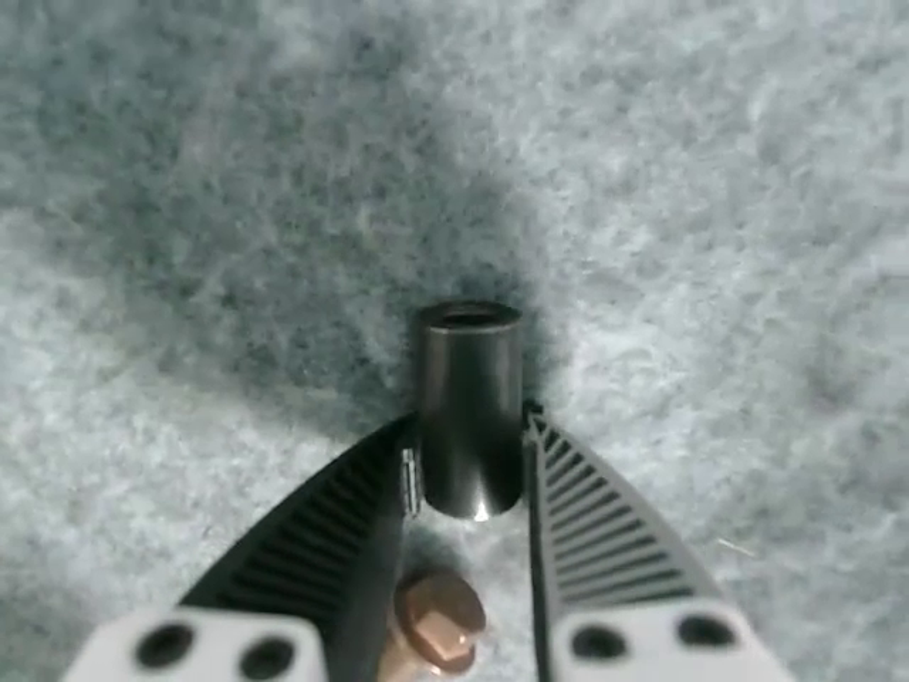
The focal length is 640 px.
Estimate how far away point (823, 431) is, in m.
0.122
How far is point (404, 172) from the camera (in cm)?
10.6
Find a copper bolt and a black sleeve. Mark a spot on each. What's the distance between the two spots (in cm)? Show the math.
Copper bolt: pixel (436, 625), depth ≈ 11.9 cm
Black sleeve: pixel (469, 385), depth ≈ 10.1 cm
Difference across the image ≈ 4.6 cm
Depth difference = 11.9 - 10.1 = 1.8 cm
Distance = √(difference across the image² + depth difference²) = √(4.6² + 1.8²) = 4.9 cm
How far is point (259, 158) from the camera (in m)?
0.105
